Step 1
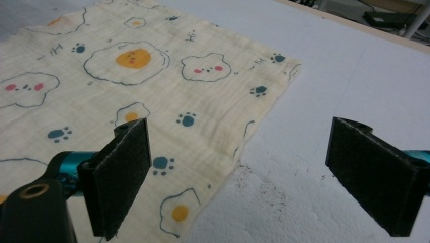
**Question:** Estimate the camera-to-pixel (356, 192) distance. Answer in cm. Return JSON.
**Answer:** {"result_cm": 8.1}

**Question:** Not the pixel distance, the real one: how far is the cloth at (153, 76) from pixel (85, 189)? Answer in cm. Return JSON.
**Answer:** {"result_cm": 17.3}

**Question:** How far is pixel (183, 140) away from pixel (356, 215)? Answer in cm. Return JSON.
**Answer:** {"result_cm": 13.1}

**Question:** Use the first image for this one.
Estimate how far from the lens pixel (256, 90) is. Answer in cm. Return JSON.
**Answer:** {"result_cm": 21.6}

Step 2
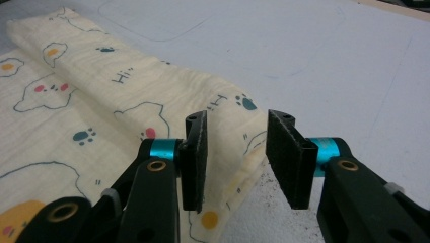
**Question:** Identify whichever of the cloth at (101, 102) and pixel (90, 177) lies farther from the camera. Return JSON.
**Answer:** {"result": "cloth at (101, 102)"}

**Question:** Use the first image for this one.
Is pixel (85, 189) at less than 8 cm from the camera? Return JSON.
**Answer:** {"result": true}

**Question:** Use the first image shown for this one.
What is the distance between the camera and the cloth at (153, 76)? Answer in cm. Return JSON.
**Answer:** {"result_cm": 22.1}

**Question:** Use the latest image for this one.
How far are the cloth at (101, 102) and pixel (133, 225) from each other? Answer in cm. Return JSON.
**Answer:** {"result_cm": 15.2}

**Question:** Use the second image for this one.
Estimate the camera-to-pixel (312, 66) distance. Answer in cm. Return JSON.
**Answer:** {"result_cm": 21.2}

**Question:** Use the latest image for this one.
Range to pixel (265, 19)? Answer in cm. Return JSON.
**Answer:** {"result_cm": 26.6}

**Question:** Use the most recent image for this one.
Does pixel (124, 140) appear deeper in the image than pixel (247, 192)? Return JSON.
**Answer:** {"result": true}

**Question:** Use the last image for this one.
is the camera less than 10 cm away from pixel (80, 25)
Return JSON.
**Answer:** {"result": false}

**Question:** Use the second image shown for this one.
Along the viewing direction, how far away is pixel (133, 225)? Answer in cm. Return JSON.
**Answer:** {"result_cm": 4.6}

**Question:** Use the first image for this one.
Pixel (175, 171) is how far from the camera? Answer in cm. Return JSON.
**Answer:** {"result_cm": 15.7}

